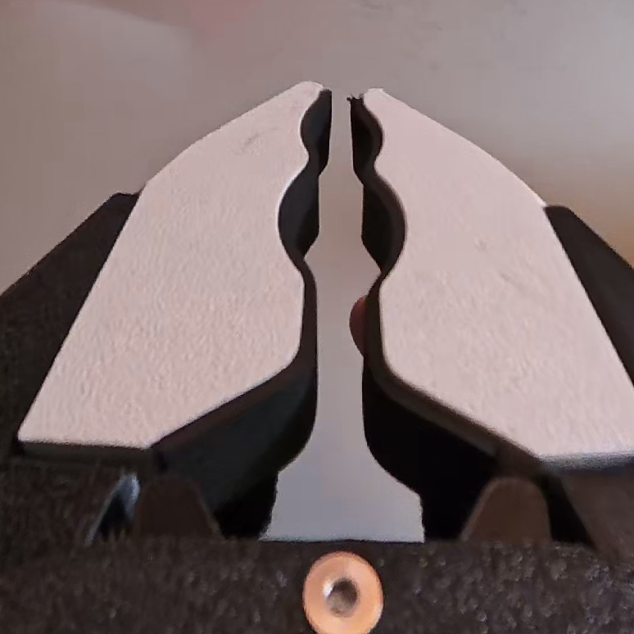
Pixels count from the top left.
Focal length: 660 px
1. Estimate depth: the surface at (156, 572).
58 mm
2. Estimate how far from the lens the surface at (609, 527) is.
64 mm
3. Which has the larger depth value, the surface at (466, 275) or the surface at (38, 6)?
the surface at (38, 6)
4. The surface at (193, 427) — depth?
71 mm
